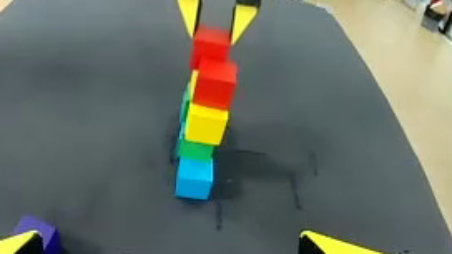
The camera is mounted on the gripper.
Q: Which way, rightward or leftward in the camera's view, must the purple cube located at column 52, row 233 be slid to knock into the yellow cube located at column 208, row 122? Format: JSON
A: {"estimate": "rightward"}
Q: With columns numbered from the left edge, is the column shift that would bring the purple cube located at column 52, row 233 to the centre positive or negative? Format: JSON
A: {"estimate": "positive"}
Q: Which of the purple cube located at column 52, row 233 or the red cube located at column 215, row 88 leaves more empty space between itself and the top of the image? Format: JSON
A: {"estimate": "the purple cube"}
